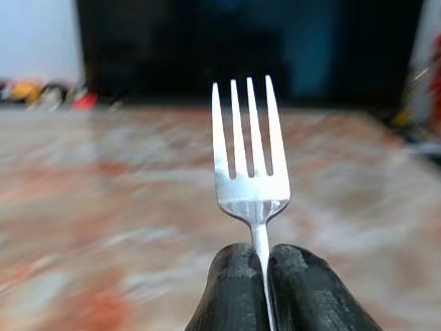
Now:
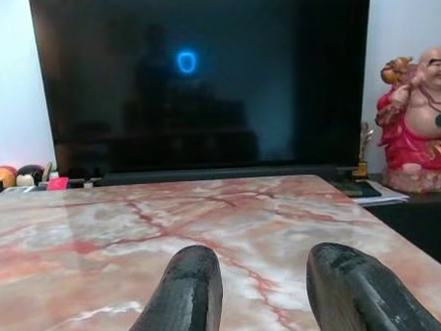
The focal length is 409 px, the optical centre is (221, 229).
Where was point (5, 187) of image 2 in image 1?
[30, 103]
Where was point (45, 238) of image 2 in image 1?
[73, 157]
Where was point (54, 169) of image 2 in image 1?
[82, 85]
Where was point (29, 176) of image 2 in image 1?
[55, 93]
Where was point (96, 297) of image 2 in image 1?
[127, 221]
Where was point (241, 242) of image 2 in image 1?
hidden
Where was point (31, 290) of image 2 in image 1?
[58, 208]
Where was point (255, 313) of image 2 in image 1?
hidden
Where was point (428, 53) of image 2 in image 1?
out of view
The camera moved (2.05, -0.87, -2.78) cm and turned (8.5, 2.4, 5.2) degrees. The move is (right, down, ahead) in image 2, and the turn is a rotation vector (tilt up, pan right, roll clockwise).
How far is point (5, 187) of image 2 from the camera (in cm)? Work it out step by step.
Same point in image 1: (30, 103)
Lens distortion: small
Without the rotation = (30, 103) rotated by (-8.5, -2.4, -5.2) degrees = (7, 183)
Disparity in y = 183 − 187 = -4 px, too small to triangulate
Estimated depth ≈ 147.8 cm
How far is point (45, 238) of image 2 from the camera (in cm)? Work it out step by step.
Same point in image 1: (73, 157)
Lens distortion: small
Without the rotation = (73, 157) rotated by (-8.5, -2.4, -5.2) degrees = (52, 232)
Disparity in x = 52 − 45 = 7 px, too small to triangulate
Estimated depth ≈ 57.2 cm
